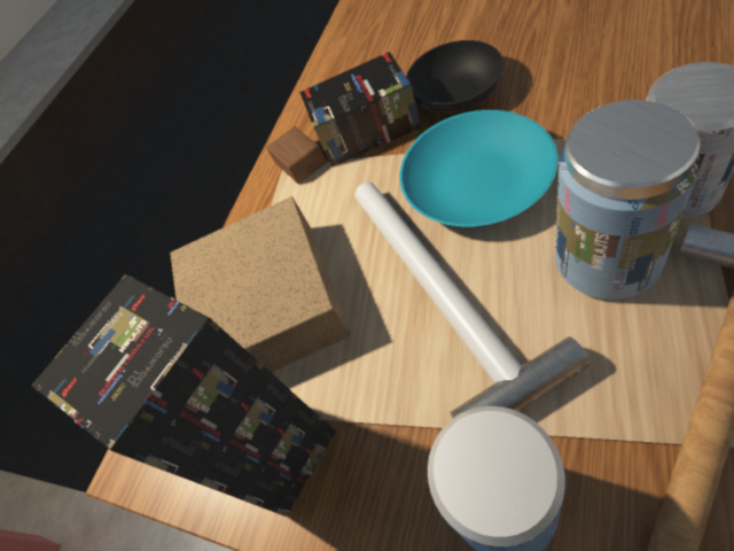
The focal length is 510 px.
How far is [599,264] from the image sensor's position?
38.7cm

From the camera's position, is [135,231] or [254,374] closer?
[254,374]

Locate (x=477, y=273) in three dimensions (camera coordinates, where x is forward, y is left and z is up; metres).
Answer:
(0.475, -0.102, 0.002)

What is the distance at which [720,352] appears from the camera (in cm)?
36.3

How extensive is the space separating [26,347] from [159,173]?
29.2 cm

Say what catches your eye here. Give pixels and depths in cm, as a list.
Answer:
- can (498,480): 27.9 cm
- box (264,285): 46.7 cm
- bowl (455,76): 62.9 cm
- jar (623,195): 32.4 cm

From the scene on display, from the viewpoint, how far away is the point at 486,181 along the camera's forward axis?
0.525 meters

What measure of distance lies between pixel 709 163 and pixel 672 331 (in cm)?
13.0

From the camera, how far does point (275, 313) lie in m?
0.446

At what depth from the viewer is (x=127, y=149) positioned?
27.21 inches

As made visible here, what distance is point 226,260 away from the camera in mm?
496

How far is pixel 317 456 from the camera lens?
1.363 ft

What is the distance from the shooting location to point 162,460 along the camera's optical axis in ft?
0.882

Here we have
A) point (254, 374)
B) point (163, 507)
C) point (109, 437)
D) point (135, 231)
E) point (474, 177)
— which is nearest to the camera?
point (109, 437)

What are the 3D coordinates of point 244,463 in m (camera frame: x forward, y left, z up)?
(0.333, 0.079, -0.121)

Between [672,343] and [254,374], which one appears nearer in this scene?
[254,374]

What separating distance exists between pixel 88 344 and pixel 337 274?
0.273 m

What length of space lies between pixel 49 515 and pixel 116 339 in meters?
1.401
